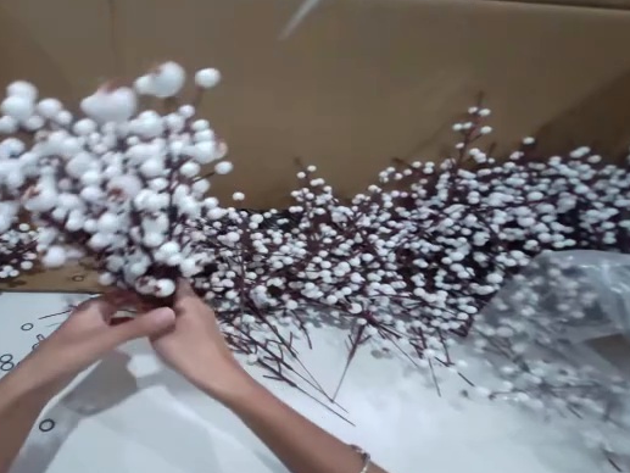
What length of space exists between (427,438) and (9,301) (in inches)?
20.66

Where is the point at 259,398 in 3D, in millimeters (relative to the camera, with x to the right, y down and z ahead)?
(-40, 155, 270)

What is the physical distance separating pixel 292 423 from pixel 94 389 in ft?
0.735

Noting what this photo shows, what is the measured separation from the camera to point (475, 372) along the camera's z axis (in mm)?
521

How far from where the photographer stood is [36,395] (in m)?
0.211

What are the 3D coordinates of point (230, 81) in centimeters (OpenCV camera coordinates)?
(-13.0, -30.8, 57.6)

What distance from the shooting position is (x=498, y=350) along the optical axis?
1.743 feet

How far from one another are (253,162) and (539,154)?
417mm

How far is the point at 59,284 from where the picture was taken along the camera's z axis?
45.9 cm

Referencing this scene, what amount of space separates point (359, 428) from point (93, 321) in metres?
0.303

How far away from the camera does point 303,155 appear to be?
649 mm

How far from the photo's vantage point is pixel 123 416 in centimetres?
33.1

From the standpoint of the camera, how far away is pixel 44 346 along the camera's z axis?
9.07 inches

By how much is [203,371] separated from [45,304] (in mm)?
322

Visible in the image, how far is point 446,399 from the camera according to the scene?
47.3 cm

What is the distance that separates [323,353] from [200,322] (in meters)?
0.240

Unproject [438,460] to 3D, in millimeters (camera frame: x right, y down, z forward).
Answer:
(108, 279, 396)

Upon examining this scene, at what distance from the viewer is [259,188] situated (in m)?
0.630
